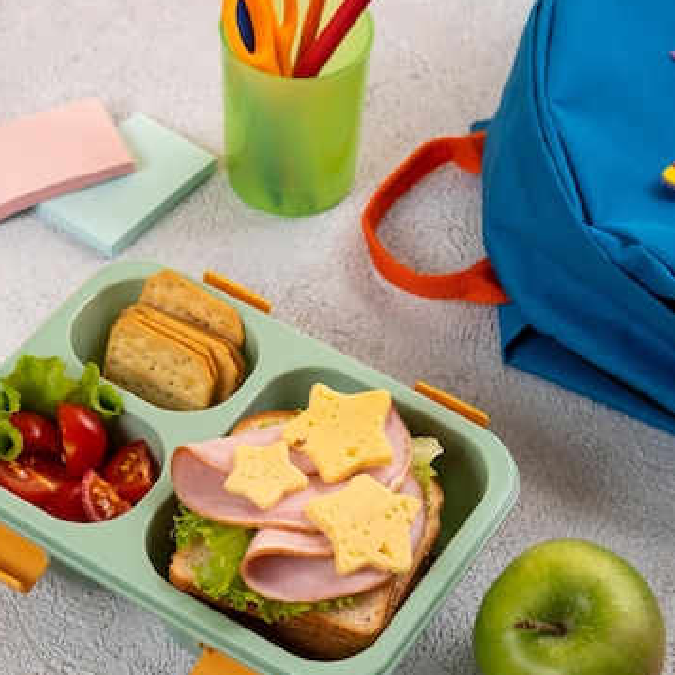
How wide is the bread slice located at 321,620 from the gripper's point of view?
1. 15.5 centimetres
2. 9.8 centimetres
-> 2
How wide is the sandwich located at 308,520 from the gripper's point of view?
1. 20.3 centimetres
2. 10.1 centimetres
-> 2
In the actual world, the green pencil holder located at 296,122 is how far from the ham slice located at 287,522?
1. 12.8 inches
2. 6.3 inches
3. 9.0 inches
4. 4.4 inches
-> 3
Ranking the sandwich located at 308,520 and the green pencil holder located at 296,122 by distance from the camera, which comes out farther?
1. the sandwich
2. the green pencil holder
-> 2
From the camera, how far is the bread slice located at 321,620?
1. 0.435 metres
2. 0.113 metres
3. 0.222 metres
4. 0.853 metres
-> 4
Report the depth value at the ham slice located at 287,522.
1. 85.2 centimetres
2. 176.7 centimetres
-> 1
